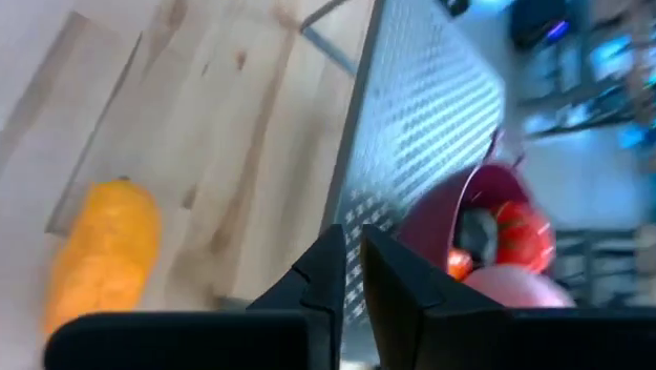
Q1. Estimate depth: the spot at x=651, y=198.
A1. Around 419.7 centimeters.

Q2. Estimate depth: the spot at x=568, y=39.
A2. Around 301.2 centimeters.

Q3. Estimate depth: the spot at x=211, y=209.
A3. Around 30.2 centimeters.

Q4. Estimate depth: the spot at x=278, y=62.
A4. Around 36.4 centimeters.

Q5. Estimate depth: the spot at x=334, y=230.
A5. Around 9.9 centimeters.

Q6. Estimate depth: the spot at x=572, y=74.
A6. Around 295.8 centimeters.

